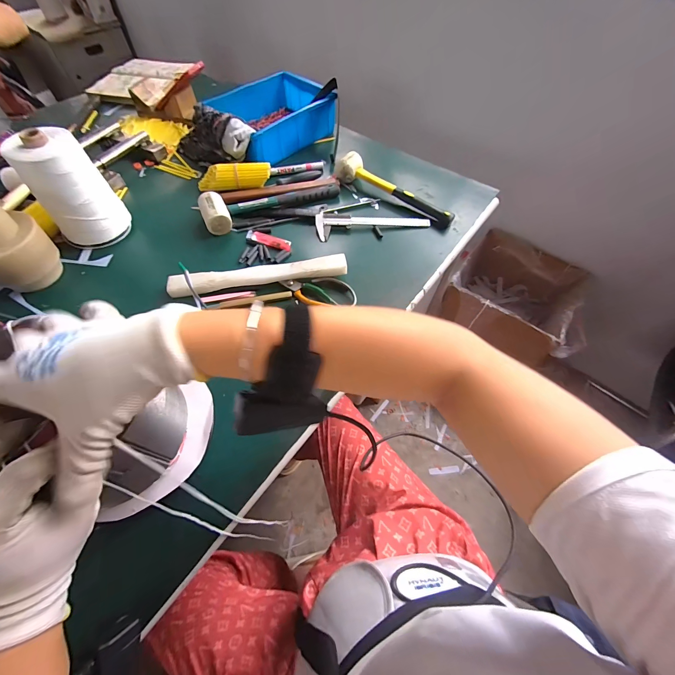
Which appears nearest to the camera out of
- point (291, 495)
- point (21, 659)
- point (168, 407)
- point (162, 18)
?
point (21, 659)

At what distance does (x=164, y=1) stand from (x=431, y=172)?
6.089 feet

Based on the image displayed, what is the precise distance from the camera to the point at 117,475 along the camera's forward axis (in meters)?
0.272

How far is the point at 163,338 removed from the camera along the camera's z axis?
172 millimetres

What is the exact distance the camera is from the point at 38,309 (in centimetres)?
51.0

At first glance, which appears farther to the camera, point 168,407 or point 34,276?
point 34,276

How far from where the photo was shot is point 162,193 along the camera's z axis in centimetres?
67.7

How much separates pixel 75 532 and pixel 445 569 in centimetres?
39.0

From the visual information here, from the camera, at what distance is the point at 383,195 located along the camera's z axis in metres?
0.668

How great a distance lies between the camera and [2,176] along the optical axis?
0.624 metres

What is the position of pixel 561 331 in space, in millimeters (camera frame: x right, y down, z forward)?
(653, -18, 888)

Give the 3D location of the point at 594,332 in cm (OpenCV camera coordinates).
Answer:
(103.3, -2.0, 122.8)

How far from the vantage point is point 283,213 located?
626 mm

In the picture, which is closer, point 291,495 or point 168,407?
point 168,407

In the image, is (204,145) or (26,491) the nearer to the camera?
(26,491)

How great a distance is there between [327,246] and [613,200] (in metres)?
1.107

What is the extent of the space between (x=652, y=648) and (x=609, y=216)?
4.453 ft

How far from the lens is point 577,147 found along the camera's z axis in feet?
3.455

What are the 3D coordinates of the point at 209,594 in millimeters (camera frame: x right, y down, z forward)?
(-231, 463, 549)

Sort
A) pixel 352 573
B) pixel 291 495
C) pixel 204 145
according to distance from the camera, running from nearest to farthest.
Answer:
pixel 352 573 → pixel 204 145 → pixel 291 495

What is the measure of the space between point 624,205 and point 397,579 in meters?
1.315

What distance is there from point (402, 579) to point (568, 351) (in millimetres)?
932

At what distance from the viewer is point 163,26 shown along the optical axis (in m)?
1.680
